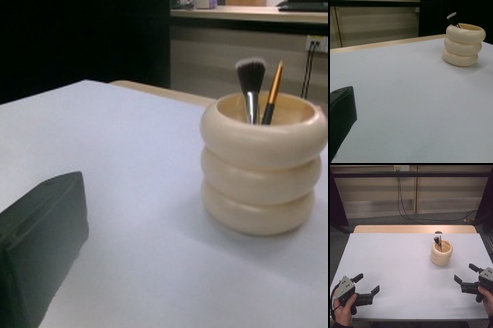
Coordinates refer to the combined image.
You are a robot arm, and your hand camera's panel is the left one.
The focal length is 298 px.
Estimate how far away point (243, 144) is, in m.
0.208
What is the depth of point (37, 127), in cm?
45.6
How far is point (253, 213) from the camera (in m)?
0.236
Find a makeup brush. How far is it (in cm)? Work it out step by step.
Location: (250, 82)
Endpoints: (249, 59), (258, 113)
Apparent size = √((258 - 249)² + (113 - 59)²) = 55 px
Real size ≈ 4.8 cm
Depth = focal length × real size / apparent size = 298 × 4.8 / 55 = 26.0 cm
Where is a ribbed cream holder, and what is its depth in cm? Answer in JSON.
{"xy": [264, 168], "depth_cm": 21.5}
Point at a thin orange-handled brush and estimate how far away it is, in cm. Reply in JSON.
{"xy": [272, 90], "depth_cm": 26.5}
